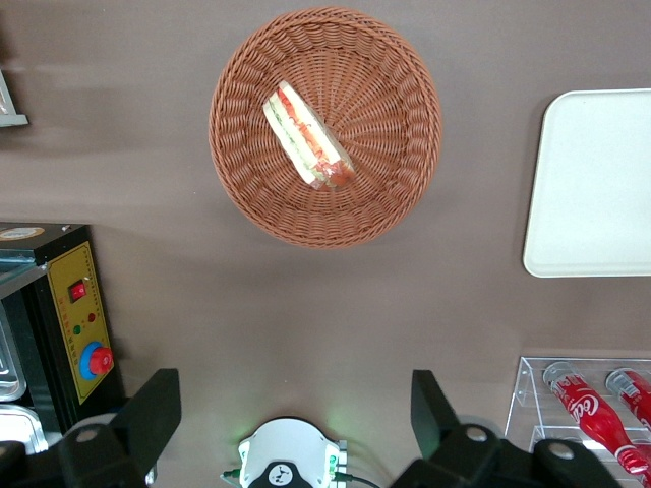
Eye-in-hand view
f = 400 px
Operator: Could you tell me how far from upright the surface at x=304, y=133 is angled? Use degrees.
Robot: 46
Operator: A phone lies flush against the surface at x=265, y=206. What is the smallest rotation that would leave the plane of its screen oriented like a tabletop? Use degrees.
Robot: 57
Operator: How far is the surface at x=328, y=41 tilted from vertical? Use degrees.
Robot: 30
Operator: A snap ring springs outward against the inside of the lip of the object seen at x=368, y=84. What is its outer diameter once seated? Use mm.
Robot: 273
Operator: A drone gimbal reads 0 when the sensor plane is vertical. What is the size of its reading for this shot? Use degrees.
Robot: 70
